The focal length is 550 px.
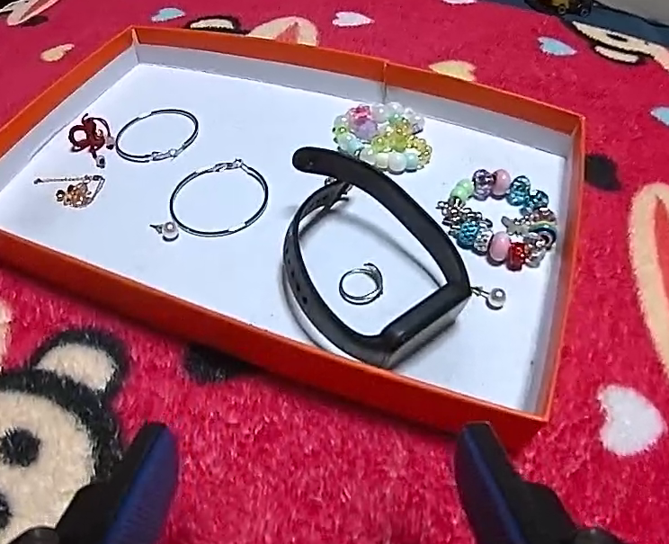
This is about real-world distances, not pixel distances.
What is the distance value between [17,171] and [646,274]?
0.347m

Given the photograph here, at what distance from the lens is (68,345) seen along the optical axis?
0.211 meters

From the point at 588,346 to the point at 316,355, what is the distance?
11.8 centimetres

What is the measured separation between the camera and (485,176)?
264mm

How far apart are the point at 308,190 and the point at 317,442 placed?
0.130 metres

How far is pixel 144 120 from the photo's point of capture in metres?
0.313

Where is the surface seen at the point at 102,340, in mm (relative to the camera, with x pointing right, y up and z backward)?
(-96, -28, -213)

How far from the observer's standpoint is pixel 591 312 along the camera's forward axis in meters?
0.224

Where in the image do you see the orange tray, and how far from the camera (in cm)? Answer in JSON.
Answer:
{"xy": [229, 326], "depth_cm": 18.7}

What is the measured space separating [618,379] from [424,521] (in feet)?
0.329

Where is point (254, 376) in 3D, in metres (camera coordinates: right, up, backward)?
(-0.030, -0.039, -0.205)

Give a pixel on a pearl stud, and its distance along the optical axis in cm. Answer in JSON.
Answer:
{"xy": [169, 231], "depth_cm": 25.2}

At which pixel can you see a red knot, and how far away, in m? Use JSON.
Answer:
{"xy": [88, 134], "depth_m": 0.291}

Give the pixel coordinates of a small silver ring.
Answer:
[361, 282]

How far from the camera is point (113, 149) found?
0.970 feet

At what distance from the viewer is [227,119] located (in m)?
0.310

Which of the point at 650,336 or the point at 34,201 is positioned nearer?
the point at 650,336

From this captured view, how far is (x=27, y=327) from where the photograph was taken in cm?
21.7

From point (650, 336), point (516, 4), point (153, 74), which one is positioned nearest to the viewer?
point (650, 336)

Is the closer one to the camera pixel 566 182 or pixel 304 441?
pixel 304 441

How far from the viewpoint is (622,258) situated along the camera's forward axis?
0.244m
